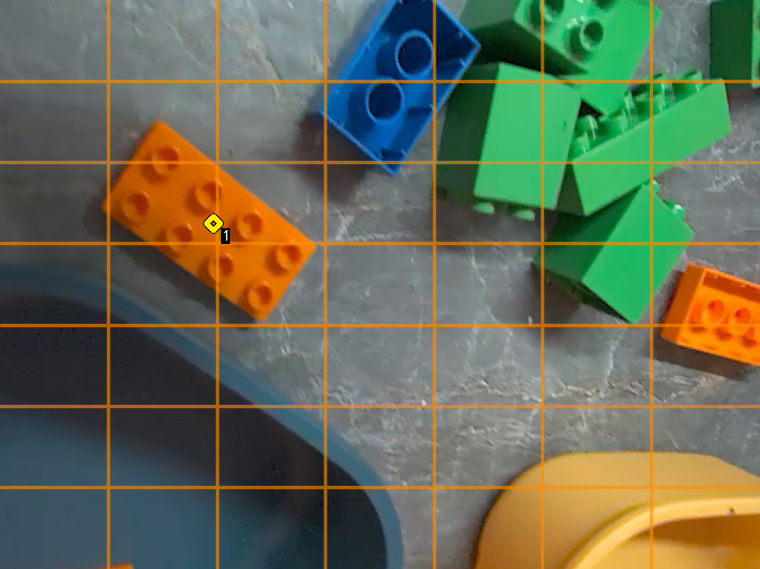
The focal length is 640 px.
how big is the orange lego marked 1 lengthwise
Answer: 6.3 centimetres
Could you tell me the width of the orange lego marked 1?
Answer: 3.2 centimetres
